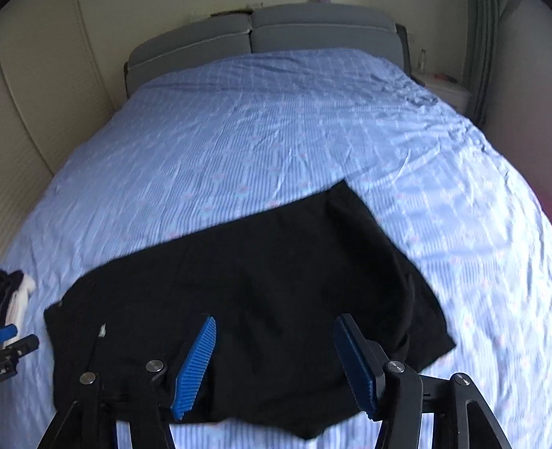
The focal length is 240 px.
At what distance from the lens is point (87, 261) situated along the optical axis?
355 mm

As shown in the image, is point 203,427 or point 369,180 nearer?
point 203,427

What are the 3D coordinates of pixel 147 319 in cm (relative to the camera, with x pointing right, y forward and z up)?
(-17.1, 27.1, -12.1)

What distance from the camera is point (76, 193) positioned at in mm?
546

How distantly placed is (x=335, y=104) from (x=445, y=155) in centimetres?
34.9

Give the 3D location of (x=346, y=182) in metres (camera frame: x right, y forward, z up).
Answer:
(0.120, 0.397, 0.073)

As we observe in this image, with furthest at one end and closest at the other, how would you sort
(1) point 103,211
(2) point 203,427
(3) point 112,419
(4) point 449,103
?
(4) point 449,103 → (1) point 103,211 → (2) point 203,427 → (3) point 112,419

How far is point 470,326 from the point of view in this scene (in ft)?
0.71

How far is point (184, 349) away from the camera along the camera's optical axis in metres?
0.08

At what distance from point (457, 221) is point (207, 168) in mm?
476

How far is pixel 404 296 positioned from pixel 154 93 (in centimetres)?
133.0

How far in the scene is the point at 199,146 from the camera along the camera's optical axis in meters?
0.54

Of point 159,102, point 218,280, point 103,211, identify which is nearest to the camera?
point 218,280

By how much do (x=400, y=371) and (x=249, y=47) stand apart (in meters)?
1.57

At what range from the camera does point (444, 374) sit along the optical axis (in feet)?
0.61

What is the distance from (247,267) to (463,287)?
30.1 cm

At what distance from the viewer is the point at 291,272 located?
29.9 centimetres

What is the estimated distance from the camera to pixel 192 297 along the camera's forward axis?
11.35 inches

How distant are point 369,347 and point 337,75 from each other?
1.05 meters

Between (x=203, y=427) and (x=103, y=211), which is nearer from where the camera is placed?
(x=203, y=427)

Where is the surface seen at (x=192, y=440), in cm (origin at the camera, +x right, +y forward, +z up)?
(-9.1, 17.1, -22.6)

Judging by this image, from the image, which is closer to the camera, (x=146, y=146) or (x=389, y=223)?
(x=389, y=223)

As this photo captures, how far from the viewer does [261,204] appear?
0.38 meters
